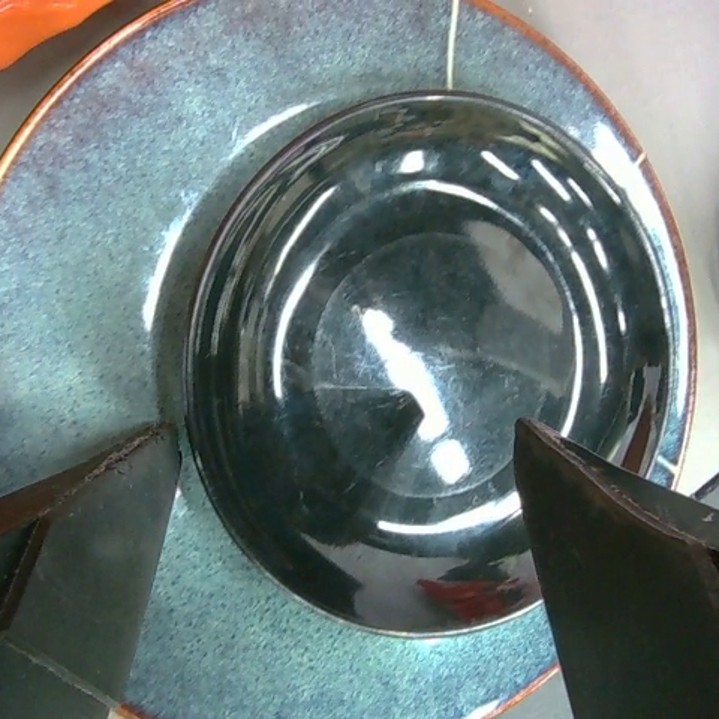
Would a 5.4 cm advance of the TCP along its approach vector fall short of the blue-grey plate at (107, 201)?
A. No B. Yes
A. No

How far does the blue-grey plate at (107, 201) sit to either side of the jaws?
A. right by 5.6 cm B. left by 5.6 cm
B. left by 5.6 cm

